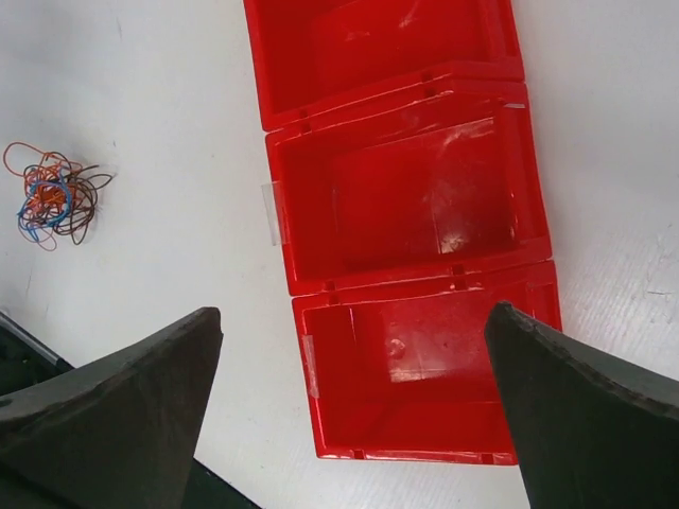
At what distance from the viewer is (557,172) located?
0.328m

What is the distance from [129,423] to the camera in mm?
90

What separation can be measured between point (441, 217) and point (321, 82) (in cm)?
15.7

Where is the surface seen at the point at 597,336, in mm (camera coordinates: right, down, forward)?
(188, 60, 324)

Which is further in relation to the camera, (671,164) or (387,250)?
(387,250)

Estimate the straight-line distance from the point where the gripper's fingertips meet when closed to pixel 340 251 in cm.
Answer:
24.6

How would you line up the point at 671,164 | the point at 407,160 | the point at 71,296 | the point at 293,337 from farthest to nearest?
1. the point at 71,296
2. the point at 293,337
3. the point at 407,160
4. the point at 671,164

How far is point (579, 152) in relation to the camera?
321 millimetres

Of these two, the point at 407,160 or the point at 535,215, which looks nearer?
the point at 535,215

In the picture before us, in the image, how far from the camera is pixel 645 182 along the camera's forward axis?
0.305 meters

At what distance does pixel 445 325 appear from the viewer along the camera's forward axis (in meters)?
0.366

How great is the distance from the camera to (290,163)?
0.344 meters

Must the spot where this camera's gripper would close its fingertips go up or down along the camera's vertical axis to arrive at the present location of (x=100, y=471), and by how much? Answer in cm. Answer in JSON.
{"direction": "down", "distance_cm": 1.8}

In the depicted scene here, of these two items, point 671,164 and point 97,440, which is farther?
point 671,164

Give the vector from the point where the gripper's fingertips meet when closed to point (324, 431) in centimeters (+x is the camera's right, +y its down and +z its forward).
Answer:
(-1.6, 11.0, 18.6)

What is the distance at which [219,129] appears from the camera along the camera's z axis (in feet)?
1.480

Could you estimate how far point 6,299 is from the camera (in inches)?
24.06

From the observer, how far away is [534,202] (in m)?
0.302

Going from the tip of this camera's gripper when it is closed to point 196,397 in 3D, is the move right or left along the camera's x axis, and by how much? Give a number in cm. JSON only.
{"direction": "left", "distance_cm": 4.3}

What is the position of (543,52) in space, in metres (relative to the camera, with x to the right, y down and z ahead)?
(0.148, -0.147, 0.326)

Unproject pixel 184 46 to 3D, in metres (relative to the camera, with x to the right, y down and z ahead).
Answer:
(-0.154, -0.207, 0.461)

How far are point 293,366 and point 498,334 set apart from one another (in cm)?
32.3

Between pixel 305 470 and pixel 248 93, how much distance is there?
0.361 meters

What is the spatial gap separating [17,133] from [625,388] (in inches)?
27.32

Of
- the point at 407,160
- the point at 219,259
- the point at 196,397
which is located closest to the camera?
the point at 196,397

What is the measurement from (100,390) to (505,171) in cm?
28.3

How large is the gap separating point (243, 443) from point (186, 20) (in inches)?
16.80
